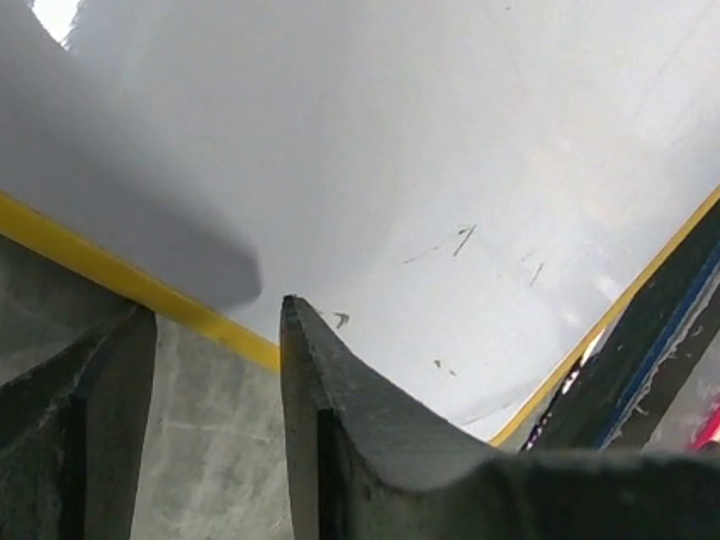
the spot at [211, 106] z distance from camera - 13 cm
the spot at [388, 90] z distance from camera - 15 cm
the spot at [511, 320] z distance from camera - 24 cm
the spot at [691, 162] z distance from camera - 26 cm
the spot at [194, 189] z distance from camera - 14 cm
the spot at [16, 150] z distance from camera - 11 cm
